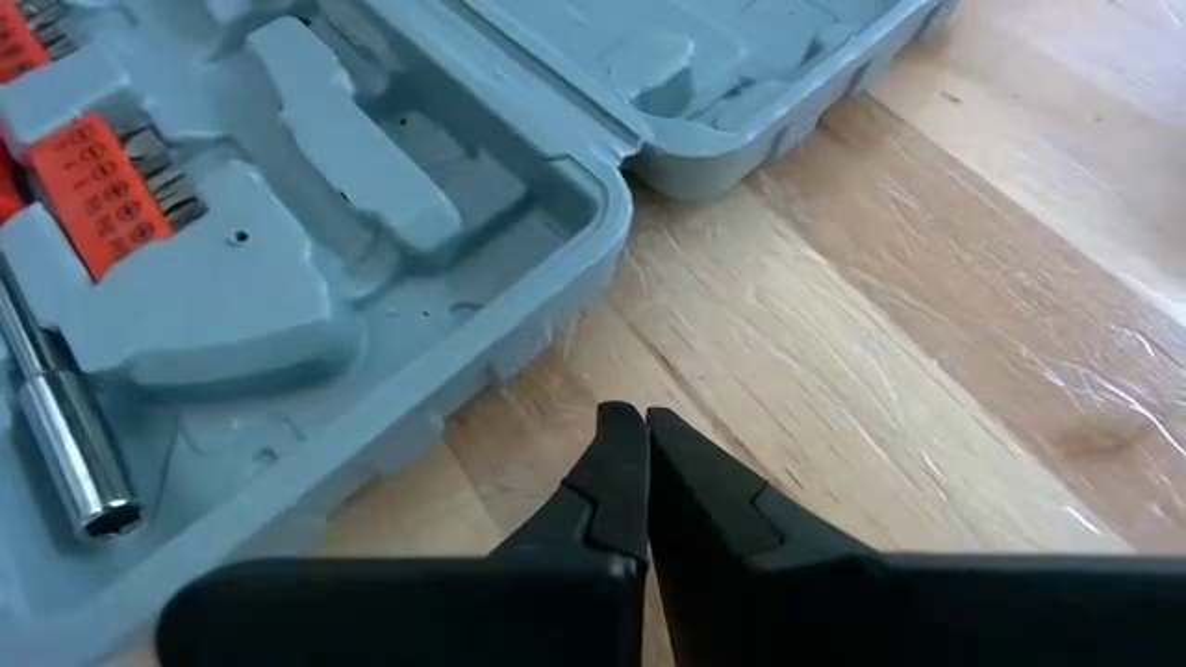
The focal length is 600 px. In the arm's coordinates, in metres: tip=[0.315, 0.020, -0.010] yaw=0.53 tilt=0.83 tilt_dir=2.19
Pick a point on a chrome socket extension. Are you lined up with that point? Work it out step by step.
Chrome socket extension: pixel (67, 445)
Where the gripper would land if lowered vertically: (650, 447)
Error right in the picture ≈ -0.098 m
Error up in the picture ≈ -0.004 m
Picture right, in the arm's axes = (cos(yaw), sin(yaw)) = (cos(0.53), sin(0.53)) = (0.863, 0.506)
Picture up, in the arm's axes = (-sin(yaw), cos(yaw)) = (-0.506, 0.863)
Move = error right · picture right + error up · picture up = -0.098 · (0.863, 0.506) + (-0.004) · (-0.506, 0.863) = (-0.083, -0.053) m
Target = tip + move = (0.315, 0.020) + (-0.083, -0.053) = (0.232, -0.033) m
Distance to move = √((-0.083)² + (-0.053)²) = 0.098 m
Lined up (within 0.02 m)? 0.098 ≥ 0.02, so no
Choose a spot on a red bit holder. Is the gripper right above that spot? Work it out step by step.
Red bit holder: pixel (102, 171)
Where the gripper would land if lowered vertically: (650, 447)
Error right in the picture ≈ -0.118 m
Error up in the picture ≈ 0.059 m
Picture right, in the arm's axes = (cos(yaw), sin(yaw)) = (cos(0.53), sin(0.53)) = (0.863, 0.506)
Picture up, in the arm's axes = (-sin(yaw), cos(yaw)) = (-0.506, 0.863)
Move = error right · picture right + error up · picture up = -0.118 · (0.863, 0.506) + 0.059 · (-0.506, 0.863) = (-0.132, -0.009) m
Target = tip + move = (0.315, 0.020) + (-0.132, -0.009) = (0.183, 0.011) m
Distance to move = √((-0.132)² + (-0.009)²) = 0.132 m
Lined up (within 0.02 m)? 0.132 ≥ 0.02, so no
